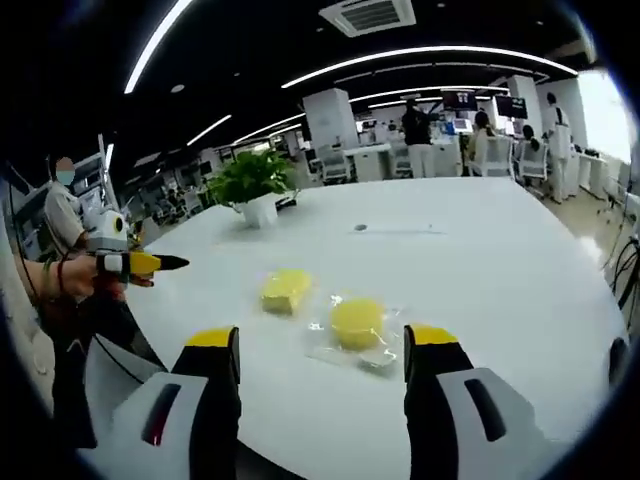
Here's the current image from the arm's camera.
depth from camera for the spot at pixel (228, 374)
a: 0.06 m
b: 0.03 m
a: 0.06 m
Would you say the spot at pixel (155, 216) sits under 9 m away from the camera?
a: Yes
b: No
a: Yes
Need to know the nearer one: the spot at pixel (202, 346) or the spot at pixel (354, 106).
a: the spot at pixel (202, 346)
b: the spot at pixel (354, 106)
a: the spot at pixel (202, 346)
